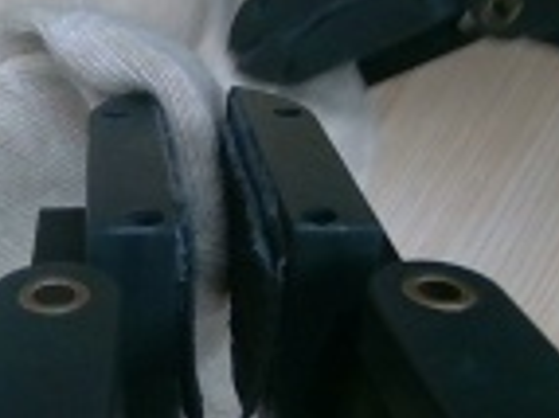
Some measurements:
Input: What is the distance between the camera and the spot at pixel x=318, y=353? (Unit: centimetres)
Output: It's roughly 8.6 centimetres from the lens.
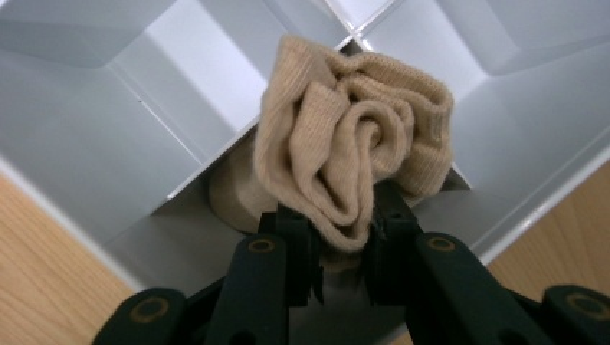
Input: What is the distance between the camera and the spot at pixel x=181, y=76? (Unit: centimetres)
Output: It's roughly 13.5 centimetres from the lens.
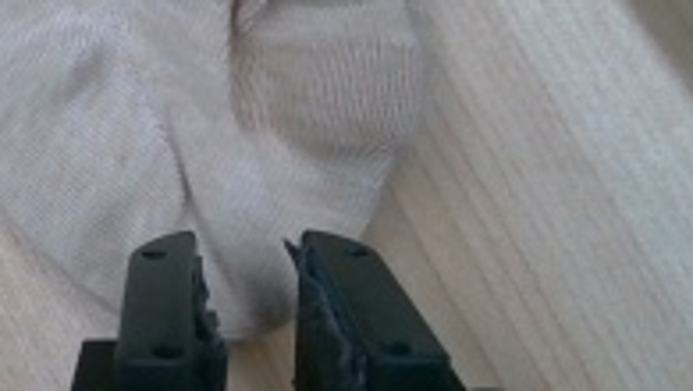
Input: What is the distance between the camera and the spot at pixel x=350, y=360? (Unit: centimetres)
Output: It's roughly 7.1 centimetres from the lens.
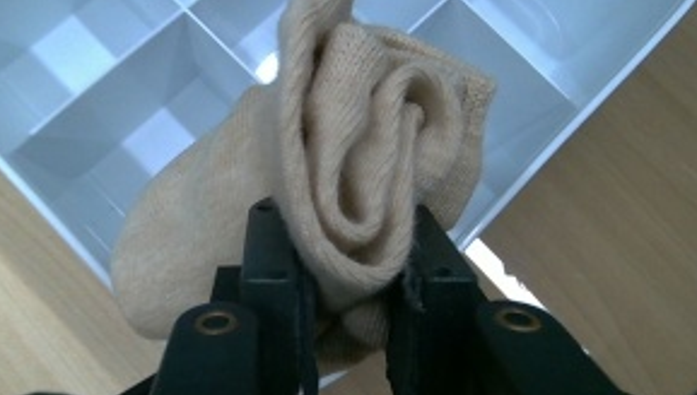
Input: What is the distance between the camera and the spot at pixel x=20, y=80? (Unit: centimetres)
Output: It's roughly 21.8 centimetres from the lens.
